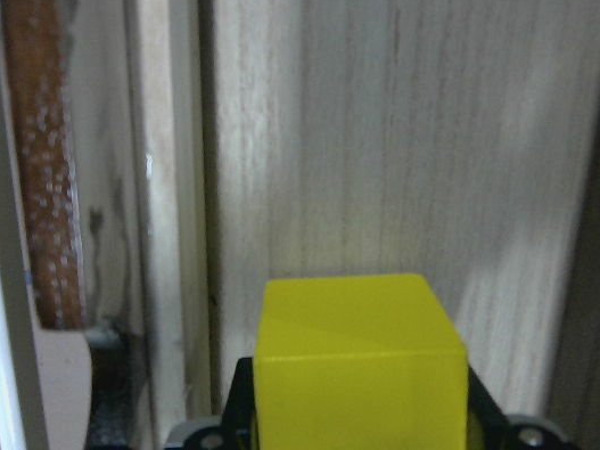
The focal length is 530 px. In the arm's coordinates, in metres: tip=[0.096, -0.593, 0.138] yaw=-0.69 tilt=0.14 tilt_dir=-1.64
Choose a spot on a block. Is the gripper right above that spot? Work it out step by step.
Block: at (360, 362)
Where the gripper would land: (352, 386)
Error right in the picture ≈ -0.004 m
Error up in the picture ≈ 0.028 m
Picture right, in the arm's axes = (cos(yaw), sin(yaw)) = (cos(-0.69), sin(-0.69)) = (0.771, -0.637)
Picture up, in the arm's axes = (-sin(yaw), cos(yaw)) = (0.637, 0.771)
Move = error right · picture right + error up · picture up = -0.004 · (0.771, -0.637) + 0.028 · (0.637, 0.771) = (0.015, 0.024) m
New position = tip + move = (0.096, -0.593) + (0.015, 0.024) = (0.111, -0.569) m
Length of the move = √(0.015² + 0.024²) = 0.028 m
Lined up (within 0.02 m)? 0.028 ≥ 0.02, so no
